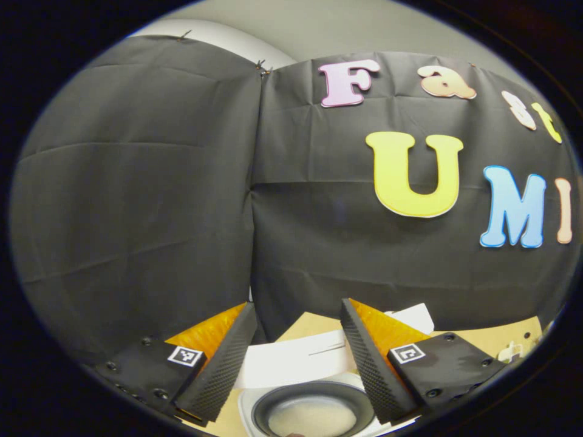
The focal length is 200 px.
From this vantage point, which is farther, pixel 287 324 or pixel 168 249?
pixel 287 324

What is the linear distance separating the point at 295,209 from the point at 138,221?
0.605m

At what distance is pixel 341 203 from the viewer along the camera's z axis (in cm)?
67.9

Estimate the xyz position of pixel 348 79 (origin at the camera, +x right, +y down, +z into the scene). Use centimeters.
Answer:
(25.3, -71.8, 63.5)

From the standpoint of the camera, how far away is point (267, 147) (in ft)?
2.924

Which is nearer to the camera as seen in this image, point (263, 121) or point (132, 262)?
point (132, 262)

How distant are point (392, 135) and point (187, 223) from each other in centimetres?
83.3

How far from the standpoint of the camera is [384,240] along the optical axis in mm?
599

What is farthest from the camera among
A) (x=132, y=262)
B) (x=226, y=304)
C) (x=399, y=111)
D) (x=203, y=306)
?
(x=226, y=304)

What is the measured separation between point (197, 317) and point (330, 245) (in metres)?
0.687

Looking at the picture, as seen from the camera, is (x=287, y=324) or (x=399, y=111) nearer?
(x=399, y=111)

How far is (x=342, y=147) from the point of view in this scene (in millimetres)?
673

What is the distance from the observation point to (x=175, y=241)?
626 millimetres

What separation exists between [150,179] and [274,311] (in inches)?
34.44

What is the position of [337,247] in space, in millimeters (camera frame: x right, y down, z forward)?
(171, 120, 691)

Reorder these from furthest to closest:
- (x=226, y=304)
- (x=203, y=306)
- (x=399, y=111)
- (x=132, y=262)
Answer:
(x=226, y=304)
(x=203, y=306)
(x=399, y=111)
(x=132, y=262)

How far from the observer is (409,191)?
1.762 feet

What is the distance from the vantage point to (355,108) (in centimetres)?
63.1

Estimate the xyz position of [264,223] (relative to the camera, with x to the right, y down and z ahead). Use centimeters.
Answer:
(-12.5, 2.7, 88.7)

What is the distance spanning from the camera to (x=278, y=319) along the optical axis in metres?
0.884

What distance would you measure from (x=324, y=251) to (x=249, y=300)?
56.7cm

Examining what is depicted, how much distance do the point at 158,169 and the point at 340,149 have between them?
0.673 m

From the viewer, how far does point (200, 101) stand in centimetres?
61.6
